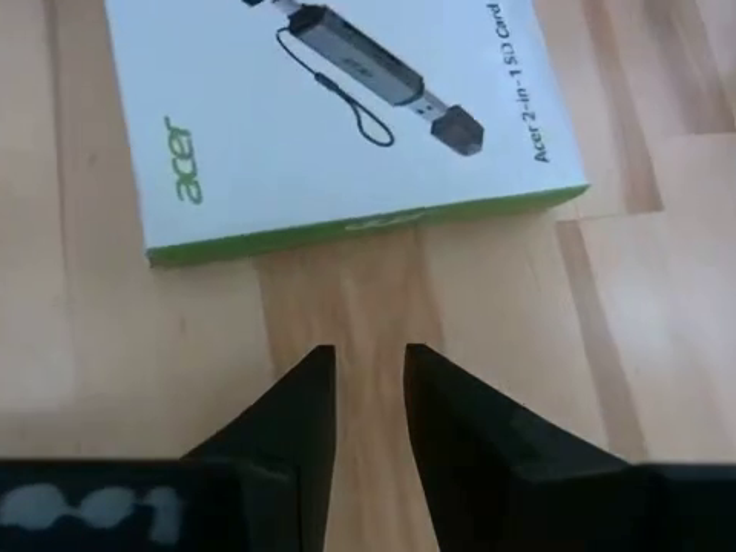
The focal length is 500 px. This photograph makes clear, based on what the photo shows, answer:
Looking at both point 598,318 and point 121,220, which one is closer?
point 121,220

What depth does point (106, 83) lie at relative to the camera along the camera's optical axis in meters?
0.116

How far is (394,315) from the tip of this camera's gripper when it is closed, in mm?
21

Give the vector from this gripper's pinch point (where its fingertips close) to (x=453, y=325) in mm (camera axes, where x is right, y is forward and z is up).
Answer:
(21, 23, 7)

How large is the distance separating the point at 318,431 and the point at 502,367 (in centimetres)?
7.9

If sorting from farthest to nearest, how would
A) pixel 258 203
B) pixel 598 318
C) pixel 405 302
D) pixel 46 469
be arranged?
pixel 598 318
pixel 405 302
pixel 258 203
pixel 46 469

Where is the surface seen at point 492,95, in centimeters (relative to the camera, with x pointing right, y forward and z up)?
(3.2, 13.3, 4.7)

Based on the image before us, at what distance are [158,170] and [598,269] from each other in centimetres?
12.6

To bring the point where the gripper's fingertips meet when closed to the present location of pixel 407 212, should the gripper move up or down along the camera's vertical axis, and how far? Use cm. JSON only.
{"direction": "up", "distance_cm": 3.5}

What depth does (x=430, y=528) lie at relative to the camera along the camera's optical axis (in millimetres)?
120

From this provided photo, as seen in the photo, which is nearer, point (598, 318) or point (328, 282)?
point (328, 282)

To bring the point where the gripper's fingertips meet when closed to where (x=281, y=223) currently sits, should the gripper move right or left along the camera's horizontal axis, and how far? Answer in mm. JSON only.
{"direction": "left", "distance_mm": 21}

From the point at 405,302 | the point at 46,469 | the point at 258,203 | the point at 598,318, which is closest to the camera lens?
the point at 46,469

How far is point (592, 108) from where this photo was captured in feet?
0.540

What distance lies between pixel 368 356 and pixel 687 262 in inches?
4.45

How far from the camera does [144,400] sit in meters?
0.105

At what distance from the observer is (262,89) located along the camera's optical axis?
11.3 cm

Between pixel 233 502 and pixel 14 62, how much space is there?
125 mm

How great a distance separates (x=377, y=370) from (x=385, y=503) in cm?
3.1

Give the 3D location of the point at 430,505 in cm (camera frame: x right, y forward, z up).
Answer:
(1.1, 8.9, -4.1)

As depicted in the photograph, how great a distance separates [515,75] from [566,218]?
44mm

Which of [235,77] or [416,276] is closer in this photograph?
[235,77]

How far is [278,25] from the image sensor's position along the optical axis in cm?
11.8

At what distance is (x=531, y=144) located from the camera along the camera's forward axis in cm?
13.3

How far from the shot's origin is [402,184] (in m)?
0.119

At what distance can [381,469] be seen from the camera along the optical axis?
0.389ft

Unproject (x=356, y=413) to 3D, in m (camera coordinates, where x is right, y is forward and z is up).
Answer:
(-0.003, 0.119, -0.033)
